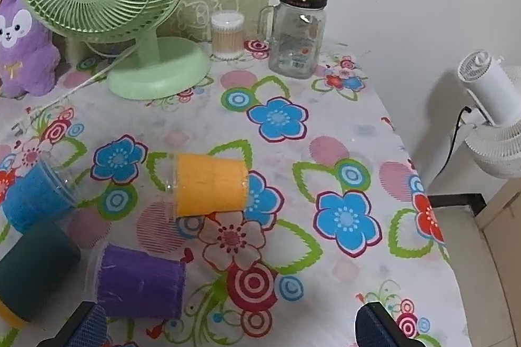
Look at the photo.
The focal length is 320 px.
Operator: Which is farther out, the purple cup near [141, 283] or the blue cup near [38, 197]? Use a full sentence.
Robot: Of the purple cup near [141, 283] and the blue cup near [38, 197], the one with the larger depth is the blue cup.
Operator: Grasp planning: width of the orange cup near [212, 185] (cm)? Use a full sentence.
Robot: The true width of the orange cup near [212, 185] is 7.3 centimetres.
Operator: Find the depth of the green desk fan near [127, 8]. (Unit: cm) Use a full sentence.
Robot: From where the picture was taken, the green desk fan near [127, 8] is about 29.9 centimetres away.
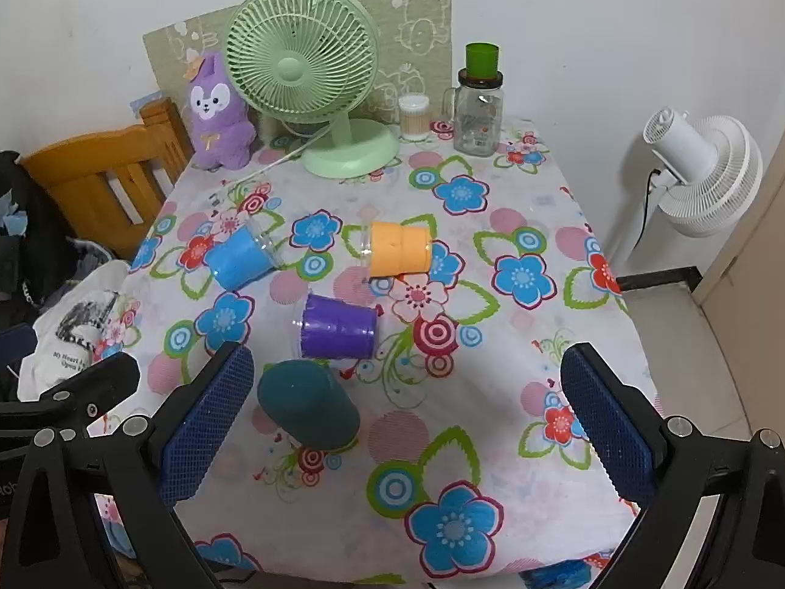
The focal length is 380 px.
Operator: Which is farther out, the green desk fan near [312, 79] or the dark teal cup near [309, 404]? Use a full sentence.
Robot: Of the green desk fan near [312, 79] and the dark teal cup near [309, 404], the one with the larger depth is the green desk fan.
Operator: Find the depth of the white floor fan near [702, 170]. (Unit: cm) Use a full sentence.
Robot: From where the picture was taken, the white floor fan near [702, 170] is about 57.6 centimetres away.
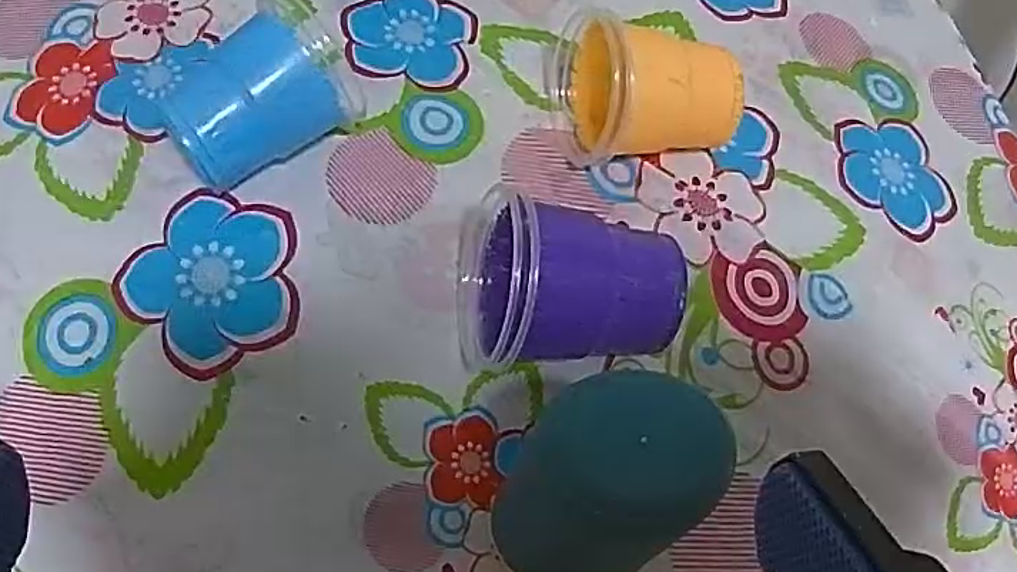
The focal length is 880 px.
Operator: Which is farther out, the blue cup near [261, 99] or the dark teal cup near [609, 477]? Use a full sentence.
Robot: Of the blue cup near [261, 99] and the dark teal cup near [609, 477], the one with the larger depth is the blue cup.
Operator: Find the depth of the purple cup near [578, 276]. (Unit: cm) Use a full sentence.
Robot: From where the picture was taken, the purple cup near [578, 276] is about 32.6 centimetres away.
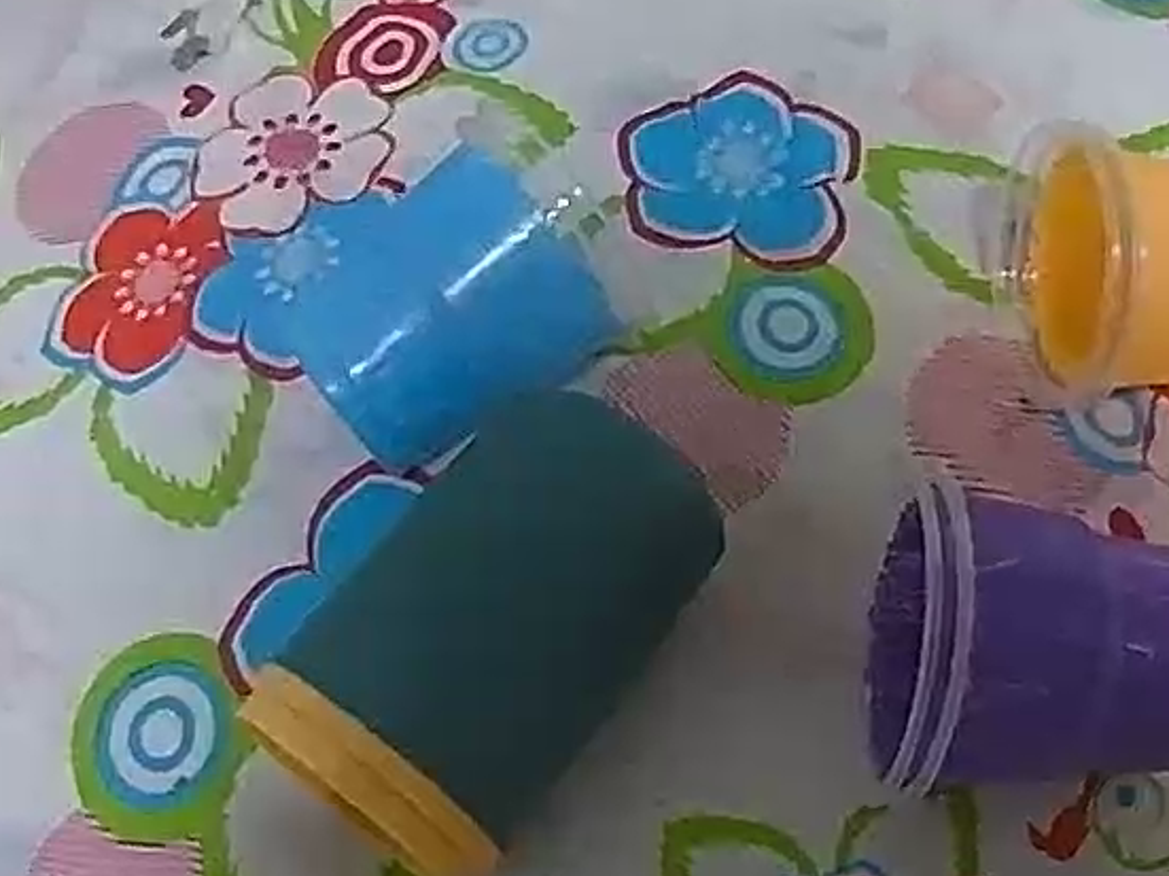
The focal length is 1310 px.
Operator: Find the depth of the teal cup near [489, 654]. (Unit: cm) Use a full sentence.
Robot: From where the picture was taken, the teal cup near [489, 654] is about 27.4 centimetres away.
